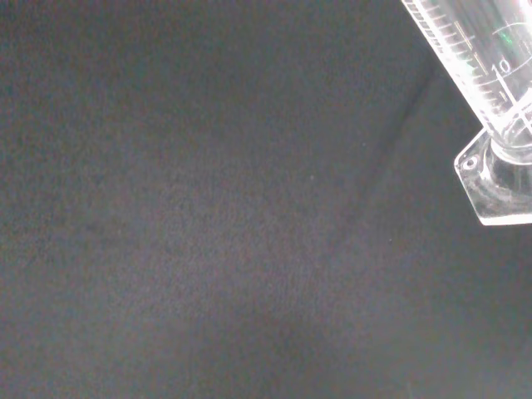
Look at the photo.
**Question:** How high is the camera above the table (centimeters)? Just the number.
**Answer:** 27.4

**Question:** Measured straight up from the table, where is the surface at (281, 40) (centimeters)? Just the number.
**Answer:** 0.0

